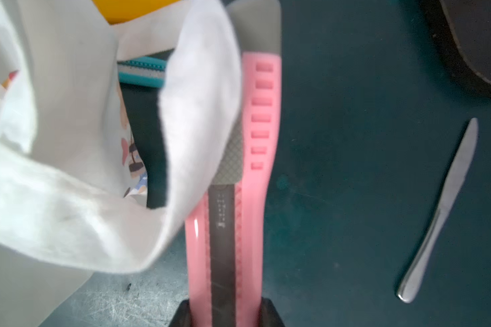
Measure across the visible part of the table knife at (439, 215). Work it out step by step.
Physical span ≈ 18.9 cm
Edge pixels: (403, 301), (478, 124)
Apparent span = sqrt((478 - 403)^2 + (301 - 124)^2) = 192 px
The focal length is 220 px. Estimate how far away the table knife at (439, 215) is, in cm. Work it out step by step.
Depth = focal length * physical span / apparent span = 220 * 18.9 / 192 = 21.7 cm
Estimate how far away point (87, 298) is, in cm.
23.1
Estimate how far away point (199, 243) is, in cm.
7.8
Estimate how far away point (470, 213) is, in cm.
23.1
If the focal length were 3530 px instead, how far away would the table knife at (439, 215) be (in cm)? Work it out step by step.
Depth = focal length * physical span / apparent span = 3530 * 18.9 / 192 = 347.5 cm
